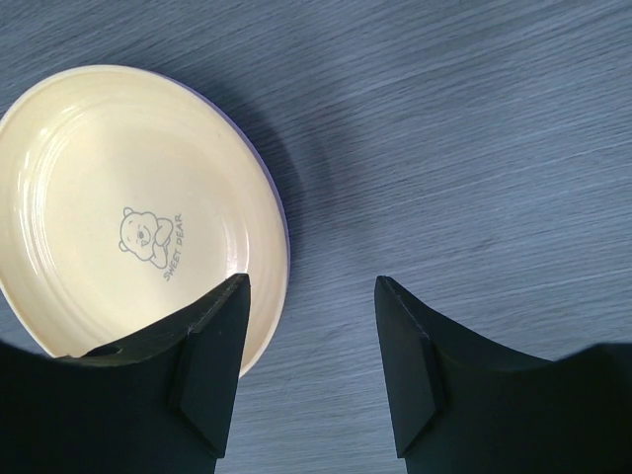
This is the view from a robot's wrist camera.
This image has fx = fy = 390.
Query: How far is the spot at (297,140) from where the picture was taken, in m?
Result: 0.219
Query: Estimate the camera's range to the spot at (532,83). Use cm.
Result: 19.0
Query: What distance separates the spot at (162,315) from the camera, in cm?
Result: 25.4
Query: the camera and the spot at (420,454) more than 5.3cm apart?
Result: Yep
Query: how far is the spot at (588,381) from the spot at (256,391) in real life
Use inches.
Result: 10.3
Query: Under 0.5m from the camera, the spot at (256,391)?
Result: Yep
